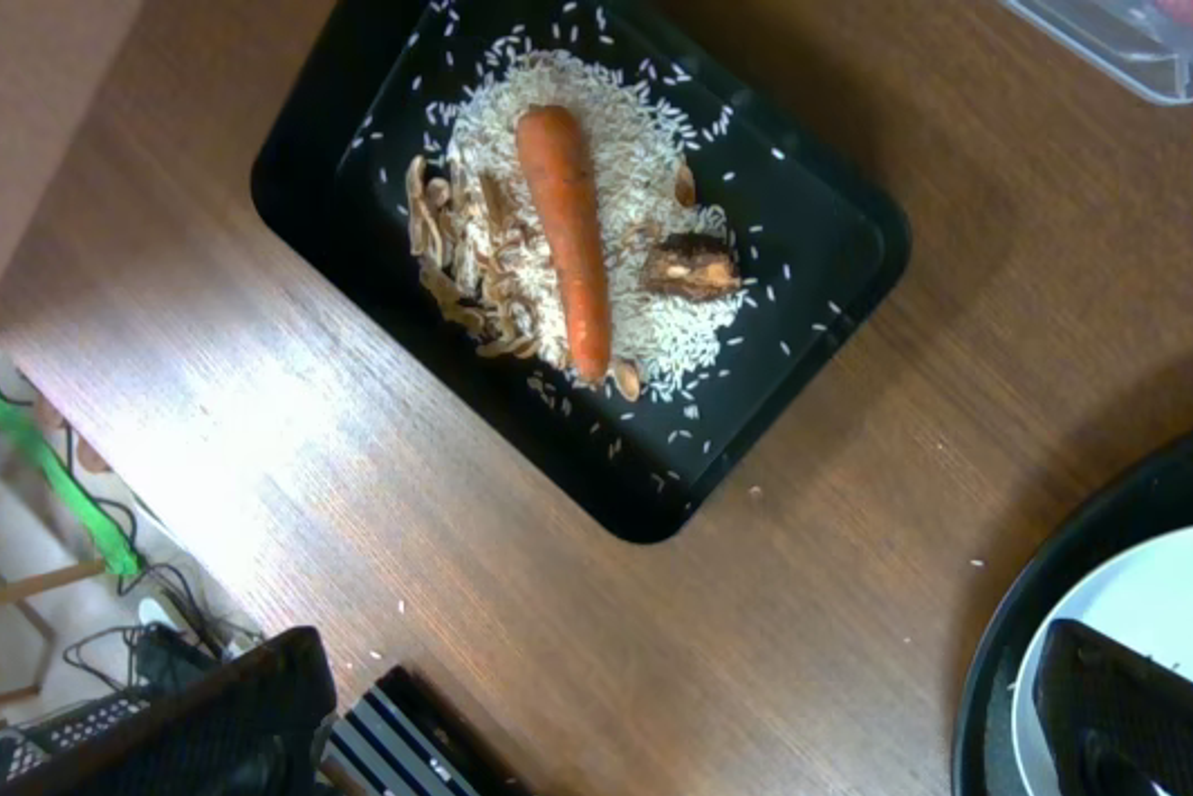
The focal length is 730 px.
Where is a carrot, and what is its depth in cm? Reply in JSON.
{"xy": [550, 144], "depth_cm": 31.9}
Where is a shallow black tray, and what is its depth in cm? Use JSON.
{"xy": [353, 126], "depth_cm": 37.0}
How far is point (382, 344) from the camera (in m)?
0.393
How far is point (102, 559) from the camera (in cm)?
162.1
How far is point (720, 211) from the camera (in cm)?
33.3
